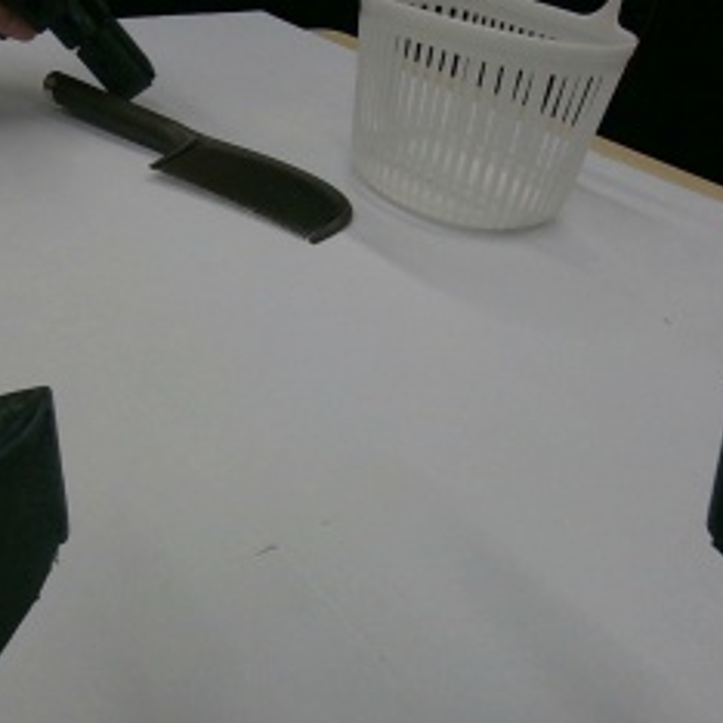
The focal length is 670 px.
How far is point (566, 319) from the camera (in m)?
0.29
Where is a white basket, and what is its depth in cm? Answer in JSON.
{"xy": [486, 72], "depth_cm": 29.8}
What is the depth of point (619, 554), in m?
0.20
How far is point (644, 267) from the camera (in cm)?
33.7
